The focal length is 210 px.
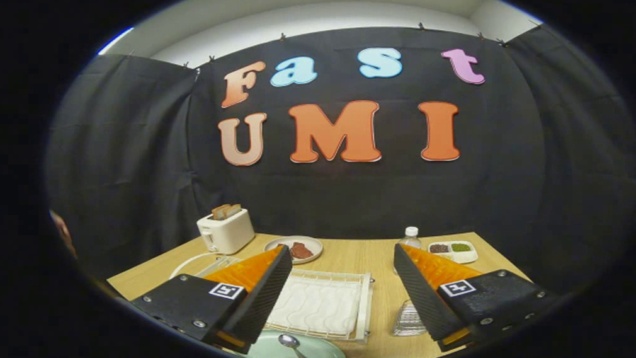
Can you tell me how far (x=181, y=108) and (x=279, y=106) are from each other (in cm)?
63.7

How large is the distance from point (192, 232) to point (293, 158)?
2.441 ft

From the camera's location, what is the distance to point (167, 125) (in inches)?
34.01

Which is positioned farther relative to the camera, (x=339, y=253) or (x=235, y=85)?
(x=235, y=85)

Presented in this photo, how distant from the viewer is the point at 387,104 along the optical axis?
2.222 ft

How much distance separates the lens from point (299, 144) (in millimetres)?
798

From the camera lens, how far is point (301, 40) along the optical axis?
28.66 inches

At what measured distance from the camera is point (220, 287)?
3.13 inches

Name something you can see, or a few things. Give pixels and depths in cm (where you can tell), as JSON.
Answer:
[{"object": "white two-part dish", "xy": [453, 250], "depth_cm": 52.2}, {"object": "clear glass", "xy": [408, 319]}, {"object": "wooden table", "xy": [369, 258], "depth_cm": 59.4}, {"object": "water bottle", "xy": [410, 237]}, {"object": "pale green plate", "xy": [312, 349]}, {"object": "white dish rack", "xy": [321, 305], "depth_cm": 37.4}]

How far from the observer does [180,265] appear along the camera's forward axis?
1.683 feet

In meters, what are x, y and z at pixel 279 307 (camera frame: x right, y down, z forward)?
(-0.094, 0.326, 0.370)

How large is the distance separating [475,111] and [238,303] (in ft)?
2.938

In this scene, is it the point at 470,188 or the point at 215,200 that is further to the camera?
the point at 215,200

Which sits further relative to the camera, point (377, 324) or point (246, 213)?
point (246, 213)

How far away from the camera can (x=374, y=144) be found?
715mm

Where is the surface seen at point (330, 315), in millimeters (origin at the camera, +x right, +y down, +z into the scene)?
(17, 323, 338)

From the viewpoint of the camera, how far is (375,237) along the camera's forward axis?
771mm

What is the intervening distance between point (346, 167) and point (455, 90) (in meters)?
0.565
